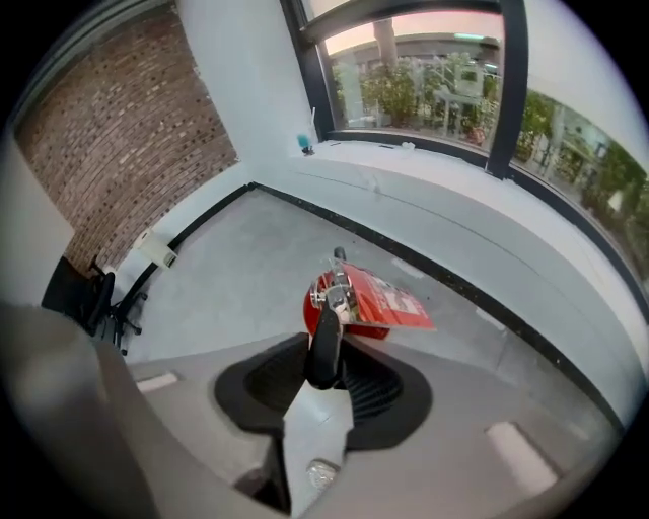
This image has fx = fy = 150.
How far away does the surface at x=244, y=211 sit from the point where this was shot (cm)?
133.4 cm.
Give me the depth of the surface at x=448, y=289. Use cm.
Maybe 53.6 cm.
camera-to-surface at x=213, y=143 minus camera-to-surface at x=419, y=253 (cm)?
Close to 57.7 cm.
What's the range from the camera to the surface at x=235, y=155 (cm)?
Somewhere near 137.6 cm.
Find the depth of the surface at x=417, y=153. Use cm.
It's 49.5 cm away.
How much distance separates the camera from the surface at x=261, y=328 (cm)?
Depth: 61.4 cm.
